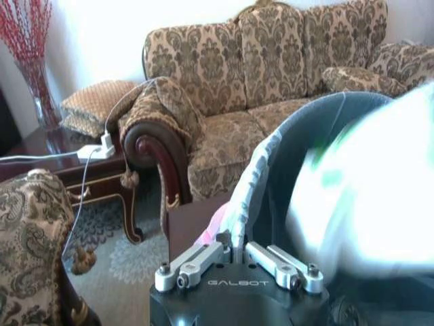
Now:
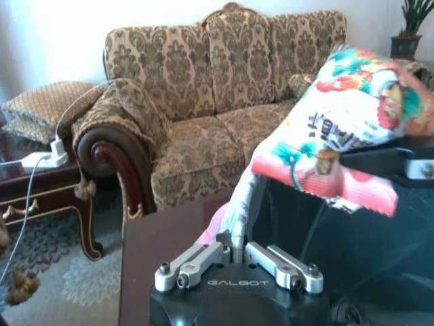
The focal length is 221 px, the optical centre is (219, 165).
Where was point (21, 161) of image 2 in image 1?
[77, 152]
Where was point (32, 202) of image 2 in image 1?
[86, 189]
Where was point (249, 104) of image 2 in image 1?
[281, 99]
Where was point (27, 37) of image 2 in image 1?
[78, 42]
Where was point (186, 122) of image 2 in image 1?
[219, 117]
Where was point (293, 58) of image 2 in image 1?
[328, 50]
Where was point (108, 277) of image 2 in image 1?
[148, 260]
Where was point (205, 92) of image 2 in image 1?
[237, 88]
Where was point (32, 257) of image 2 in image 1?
[83, 237]
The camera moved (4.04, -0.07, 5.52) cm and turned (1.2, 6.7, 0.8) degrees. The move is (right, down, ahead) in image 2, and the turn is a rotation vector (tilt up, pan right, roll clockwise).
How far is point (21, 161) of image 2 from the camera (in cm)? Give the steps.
Same point in image 1: (77, 152)
Lens distortion: small
With the camera's turn undone = (77, 152) rotated by (-1.2, -6.7, -0.8) degrees = (37, 158)
Shift in x = 37 - 21 = 16 px
Pixels from centre = 37 - 219 = -182 px
Depth = (focal length · move right - pixels from centre · move ahead) / shift = (221 · 4.04 - (-182) · 5.52) / 16 = (892.84 - (-1004.64)) / 16 = 1897.48 / 16 = 118.6 cm
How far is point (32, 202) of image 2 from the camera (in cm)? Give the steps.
Same point in image 1: (86, 189)
Lens distortion: small, but non-square pixels can throw off triangulation
Estimated depth ≈ 116.7 cm
